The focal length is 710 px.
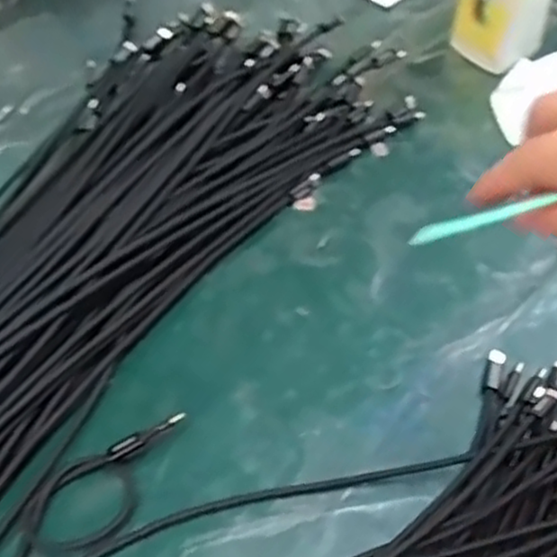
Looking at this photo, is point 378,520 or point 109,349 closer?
point 378,520

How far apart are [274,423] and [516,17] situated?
1.183ft

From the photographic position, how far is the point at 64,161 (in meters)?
0.493

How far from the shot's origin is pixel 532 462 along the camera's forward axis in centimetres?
33.2

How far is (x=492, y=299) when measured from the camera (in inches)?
16.86

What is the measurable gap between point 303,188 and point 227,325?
0.119 m

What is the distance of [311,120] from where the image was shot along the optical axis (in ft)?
1.717

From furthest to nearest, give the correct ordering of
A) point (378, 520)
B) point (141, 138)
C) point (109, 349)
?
point (141, 138)
point (109, 349)
point (378, 520)

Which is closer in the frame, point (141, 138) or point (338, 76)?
point (141, 138)

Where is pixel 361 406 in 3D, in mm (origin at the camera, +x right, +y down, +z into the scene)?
(46, 72, 383)

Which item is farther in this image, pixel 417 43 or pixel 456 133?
pixel 417 43

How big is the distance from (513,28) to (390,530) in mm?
392

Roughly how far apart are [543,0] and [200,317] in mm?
351

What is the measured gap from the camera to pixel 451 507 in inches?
13.05

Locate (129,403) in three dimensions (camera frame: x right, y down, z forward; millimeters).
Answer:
(-81, 70, 390)

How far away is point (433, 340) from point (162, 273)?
0.164 m

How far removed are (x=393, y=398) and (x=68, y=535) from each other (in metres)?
0.182

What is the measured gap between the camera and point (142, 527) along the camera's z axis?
0.342m

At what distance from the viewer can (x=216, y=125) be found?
486mm

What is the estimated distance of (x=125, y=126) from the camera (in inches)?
19.86

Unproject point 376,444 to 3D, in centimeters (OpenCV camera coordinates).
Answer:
(5.3, 8.9, 36.6)

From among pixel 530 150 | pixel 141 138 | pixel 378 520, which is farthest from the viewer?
pixel 141 138

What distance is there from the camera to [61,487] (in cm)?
35.8
